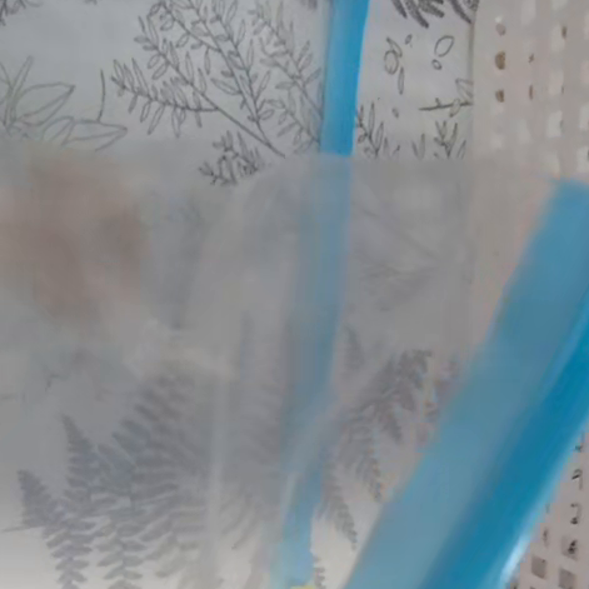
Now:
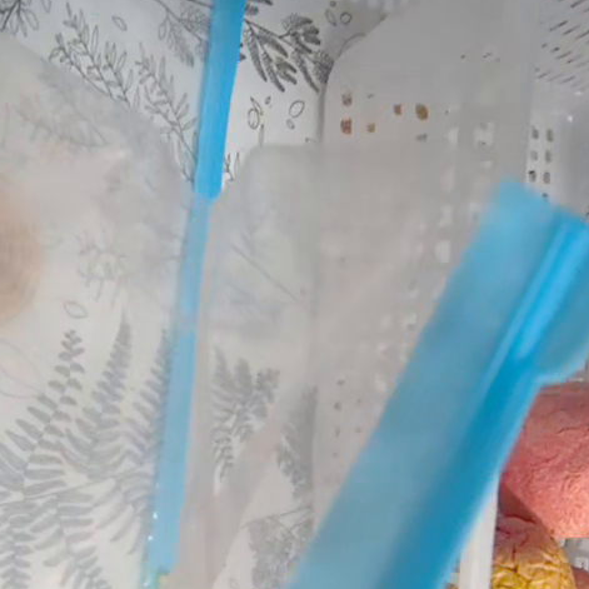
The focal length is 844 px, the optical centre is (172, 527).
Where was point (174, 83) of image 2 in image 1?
[294, 30]
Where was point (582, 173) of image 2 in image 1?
out of view
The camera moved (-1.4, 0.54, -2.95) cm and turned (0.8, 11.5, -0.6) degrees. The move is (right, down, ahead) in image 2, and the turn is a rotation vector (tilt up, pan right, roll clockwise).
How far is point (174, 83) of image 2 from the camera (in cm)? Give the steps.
In image 1: (294, 30)
Lens distortion: small, but non-square pixels can throw off triangulation
Estimated depth ≈ 28.3 cm
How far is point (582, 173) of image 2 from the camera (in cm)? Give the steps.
In image 1: out of view, so can't triangulate
Estimated depth ≈ 44.1 cm
